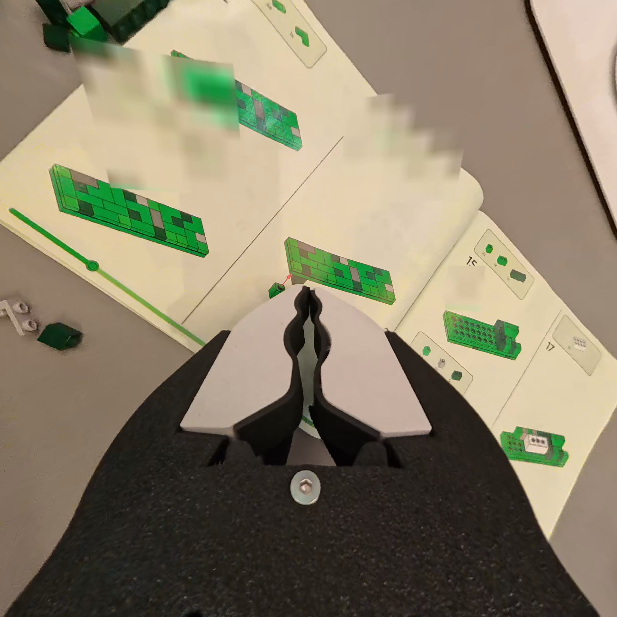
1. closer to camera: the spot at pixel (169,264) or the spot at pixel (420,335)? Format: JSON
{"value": "spot at pixel (169,264)"}
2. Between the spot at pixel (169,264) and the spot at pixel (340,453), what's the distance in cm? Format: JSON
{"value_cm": 13.8}
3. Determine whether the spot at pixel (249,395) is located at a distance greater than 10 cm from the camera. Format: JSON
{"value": false}
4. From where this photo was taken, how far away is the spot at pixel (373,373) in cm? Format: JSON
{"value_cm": 7.8}
